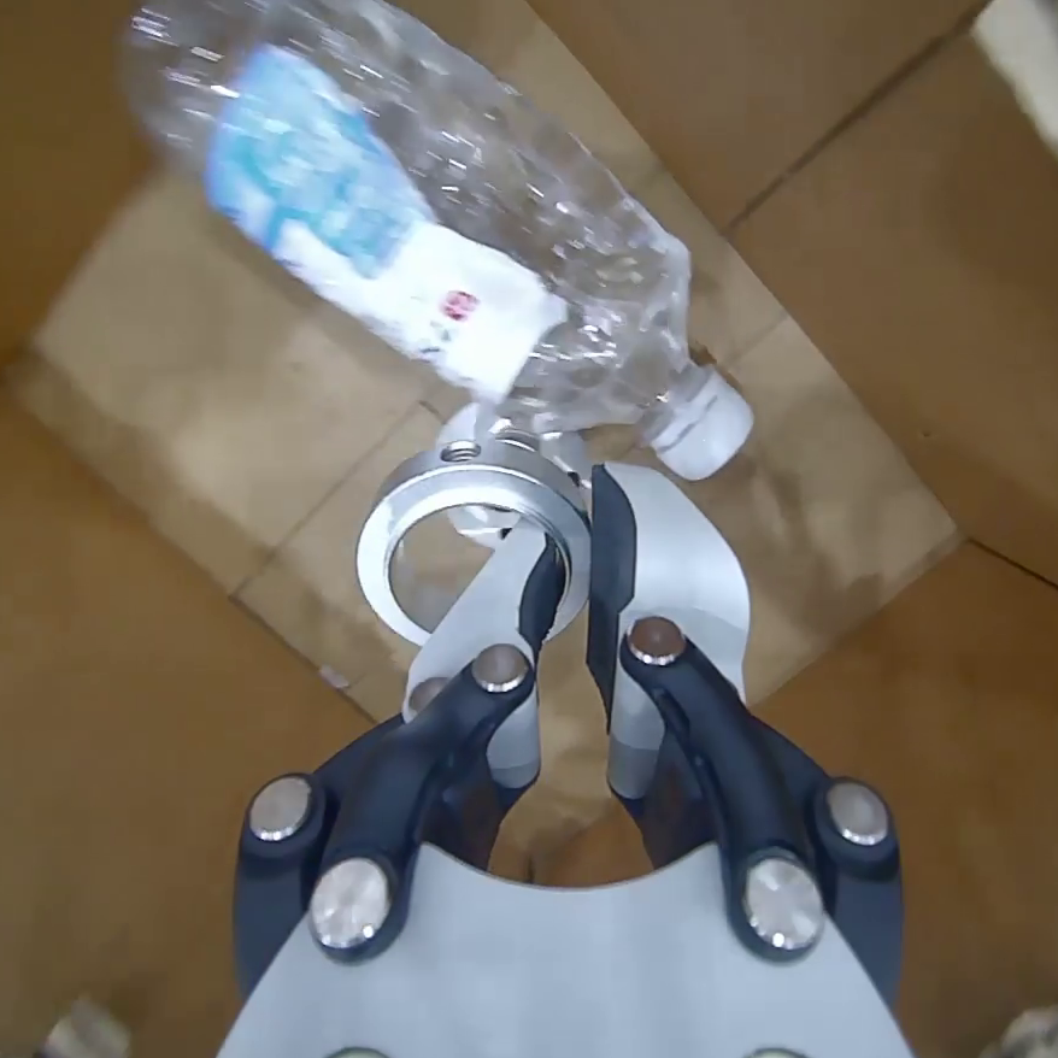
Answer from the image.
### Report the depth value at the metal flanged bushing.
0.133 meters.

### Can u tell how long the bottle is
0.187 meters.

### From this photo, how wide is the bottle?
0.074 meters.

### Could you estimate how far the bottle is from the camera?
0.140 meters.

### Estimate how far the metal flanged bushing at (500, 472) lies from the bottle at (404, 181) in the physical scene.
0.078 meters.

